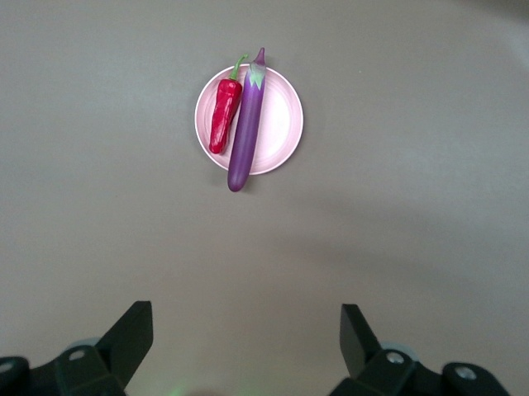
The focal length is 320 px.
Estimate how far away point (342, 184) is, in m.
0.63
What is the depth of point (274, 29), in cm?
58.4
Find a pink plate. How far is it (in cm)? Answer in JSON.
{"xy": [282, 113], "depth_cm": 60.1}
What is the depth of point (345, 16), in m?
0.58
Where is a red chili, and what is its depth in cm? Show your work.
Location: (230, 88)
Edge pixels: (218, 153), (233, 69)
Apparent span = sqrt((233 - 218)**2 + (153 - 69)**2) = 85 px
True span ~ 15.2 cm
Depth = focal length * true span / apparent span = 320 * 15.2 / 85 = 57.2 cm
